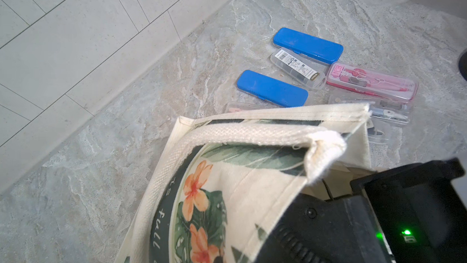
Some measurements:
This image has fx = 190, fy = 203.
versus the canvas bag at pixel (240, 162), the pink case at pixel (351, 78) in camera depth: farther
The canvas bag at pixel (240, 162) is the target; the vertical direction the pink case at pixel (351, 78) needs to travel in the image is down.
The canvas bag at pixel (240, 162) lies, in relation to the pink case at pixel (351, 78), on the left side of it in the image.
